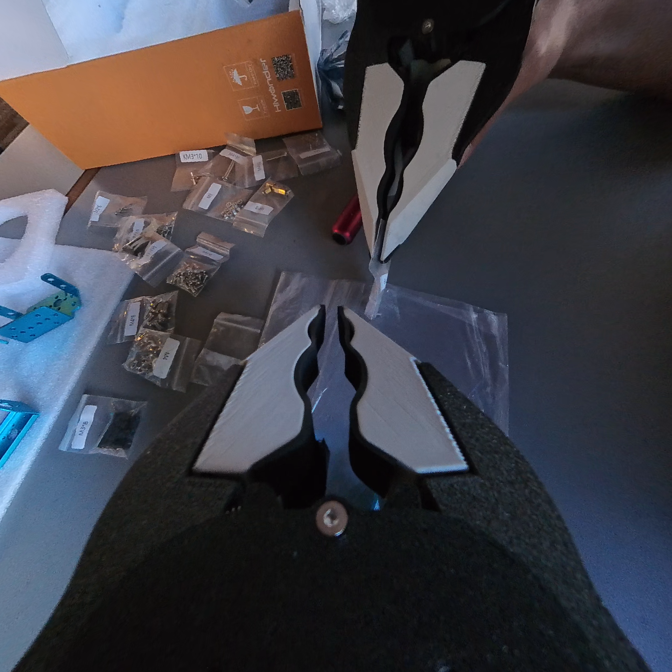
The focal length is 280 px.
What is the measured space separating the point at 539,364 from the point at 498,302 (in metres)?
0.05

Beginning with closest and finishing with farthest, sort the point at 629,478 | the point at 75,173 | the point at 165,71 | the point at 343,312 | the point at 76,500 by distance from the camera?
the point at 343,312 < the point at 629,478 < the point at 76,500 < the point at 165,71 < the point at 75,173

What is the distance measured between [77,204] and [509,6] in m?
0.40

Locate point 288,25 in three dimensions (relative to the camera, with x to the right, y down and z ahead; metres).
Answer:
(-0.037, -0.242, 0.219)

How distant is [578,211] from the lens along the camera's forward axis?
0.711 ft

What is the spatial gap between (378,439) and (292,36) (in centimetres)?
31.1

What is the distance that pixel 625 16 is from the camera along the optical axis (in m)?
0.19

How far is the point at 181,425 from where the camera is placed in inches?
2.89

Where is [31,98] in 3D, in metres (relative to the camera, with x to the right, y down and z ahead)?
(-0.280, -0.218, 0.259)

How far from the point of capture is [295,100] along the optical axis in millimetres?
266

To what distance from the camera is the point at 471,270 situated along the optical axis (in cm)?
21.1

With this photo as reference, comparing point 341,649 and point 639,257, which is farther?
point 639,257

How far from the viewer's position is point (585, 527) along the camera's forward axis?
0.15 meters

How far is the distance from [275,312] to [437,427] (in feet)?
0.56

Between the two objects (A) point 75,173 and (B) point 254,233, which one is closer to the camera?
(B) point 254,233

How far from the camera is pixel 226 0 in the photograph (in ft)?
0.99

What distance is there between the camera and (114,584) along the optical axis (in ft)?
0.15
